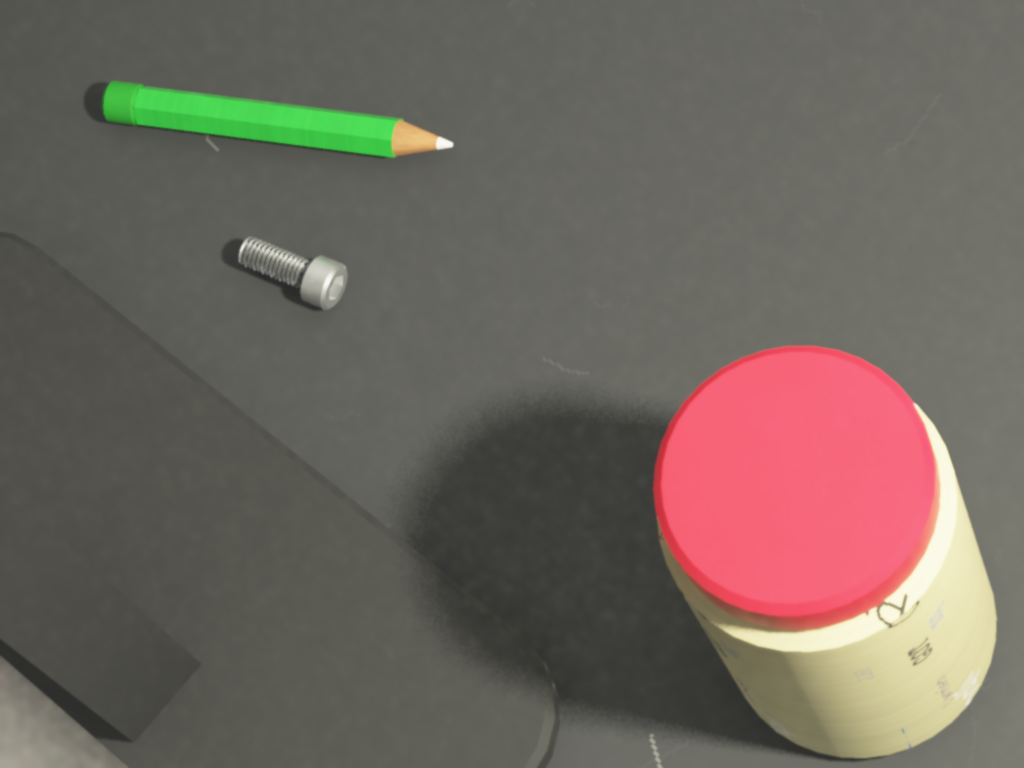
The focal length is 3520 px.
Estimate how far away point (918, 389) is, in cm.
85.1
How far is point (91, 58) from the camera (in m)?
0.932
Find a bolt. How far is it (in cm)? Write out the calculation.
Position in the image: (297, 271)
Edges: (241, 247), (343, 291)
Size in pixels = sqrt((343 - 241)**2 + (291 - 247)**2) = 111 px
Actual size ~ 2.9 cm
Depth = focal length * actual size / size in pixels = 3520 * 2.9 / 111 = 92.0 cm
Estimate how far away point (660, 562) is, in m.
0.850
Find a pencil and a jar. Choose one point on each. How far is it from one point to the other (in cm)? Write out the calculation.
Pencil: at (265, 121), depth ~ 90.3 cm
Jar: at (826, 550), depth ~ 71.7 cm
Offset across the image ~ 16.3 cm
Depth offset = 90.3 - 71.7 = 18.6 cm
Total distance = sqrt(offset across the image**2 + depth offset**2) = sqrt(16.3**2 + 18.6**2) = 24.7 cm
